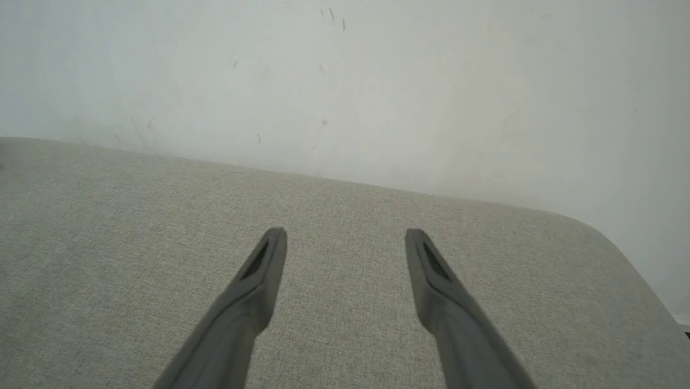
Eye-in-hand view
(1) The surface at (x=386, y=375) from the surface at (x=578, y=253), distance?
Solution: 11.7 inches.
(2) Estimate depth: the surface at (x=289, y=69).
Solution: 19.9 inches.
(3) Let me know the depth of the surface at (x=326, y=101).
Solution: 20.6 inches.
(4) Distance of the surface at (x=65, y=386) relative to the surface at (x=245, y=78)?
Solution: 18.1 inches.
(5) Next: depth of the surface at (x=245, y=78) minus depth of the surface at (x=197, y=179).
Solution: 4.0 inches.
